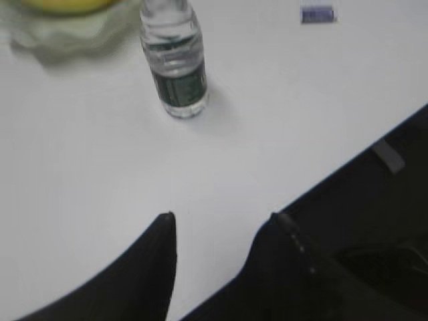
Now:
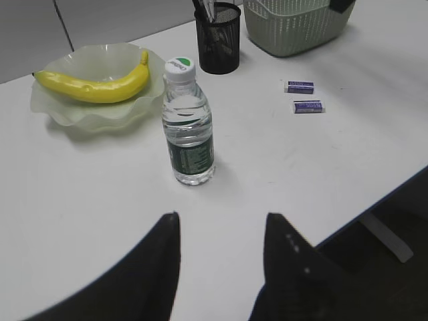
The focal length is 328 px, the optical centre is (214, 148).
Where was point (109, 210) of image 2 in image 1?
[92, 147]
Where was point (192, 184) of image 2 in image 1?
[183, 116]
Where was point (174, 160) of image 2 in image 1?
[160, 90]
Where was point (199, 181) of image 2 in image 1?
[191, 113]
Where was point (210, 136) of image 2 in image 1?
[200, 62]
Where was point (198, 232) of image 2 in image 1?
[192, 169]
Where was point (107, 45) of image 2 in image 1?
out of view
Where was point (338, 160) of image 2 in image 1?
[349, 82]
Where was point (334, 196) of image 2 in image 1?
[343, 125]
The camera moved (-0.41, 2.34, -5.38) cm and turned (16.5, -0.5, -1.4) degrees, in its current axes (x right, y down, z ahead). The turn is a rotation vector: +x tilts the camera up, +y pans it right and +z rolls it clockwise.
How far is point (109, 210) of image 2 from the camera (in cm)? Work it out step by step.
In image 1: (92, 147)
Lens distortion: small
Without the rotation = (92, 147) rotated by (-16.5, 0.5, 1.4) degrees = (89, 241)
Disparity in y = 241 - 210 = 31 px
Pixels from centre = 241 - 148 = 93 px
Depth = (focal length * move down - pixels from centre * move ahead) / disparity = (328 * 2.34 - 93 * (-5.38)) / 31 = (767.52 - (-500.34)) / 31 = 1267.86 / 31 = 40.9 cm
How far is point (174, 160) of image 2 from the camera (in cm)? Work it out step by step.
In image 1: (160, 90)
Lens distortion: small
Without the rotation = (160, 90) rotated by (-16.5, 0.5, 1.4) degrees = (164, 184)
Disparity in y = 184 - 160 = 24 px
Pixels from centre = 184 - 148 = 36 px
Depth = (focal length * move down - pixels from centre * move ahead) / disparity = (328 * 2.34 - 36 * (-5.38)) / 24 = (767.52 - (-193.68)) / 24 = 961.2 / 24 = 40.1 cm
